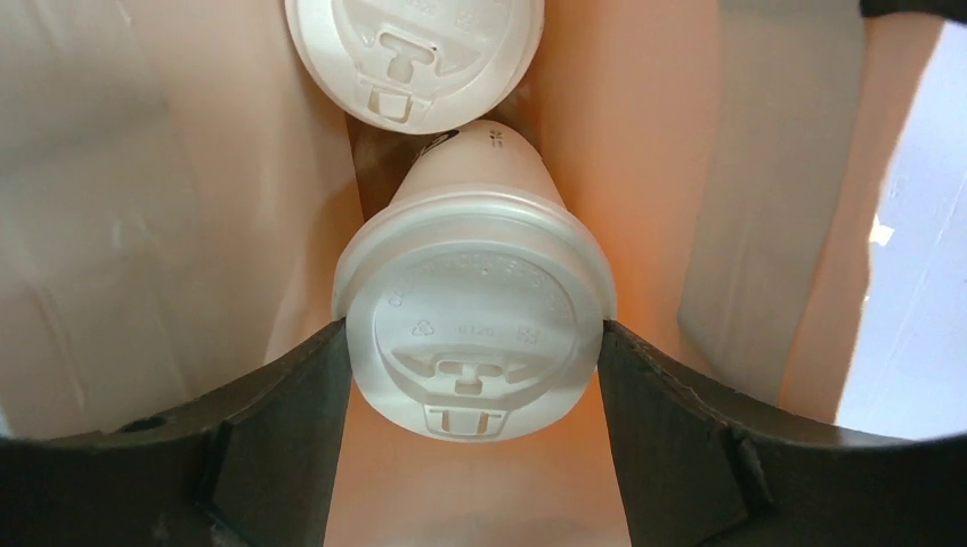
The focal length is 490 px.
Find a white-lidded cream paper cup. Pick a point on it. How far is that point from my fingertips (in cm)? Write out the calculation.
Where the fingertips would meet: at (475, 330), depth ≈ 15.0 cm
White-lidded cream paper cup: at (474, 295), depth ≈ 13.4 cm
Ahead = object depth − fingertip depth = 13.4 − 15.0 = -1.6 cm
Right of the fingertips ≈ 0.0 cm
Down from the fingertips ≈ -1.1 cm
Distance = √(ahead² + right² + down²) = √((-1.6)² + 0.0² + (-1.1)²) = 1.9 cm
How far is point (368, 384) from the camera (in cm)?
15.0
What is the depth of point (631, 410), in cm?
11.4
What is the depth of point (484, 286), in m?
0.132
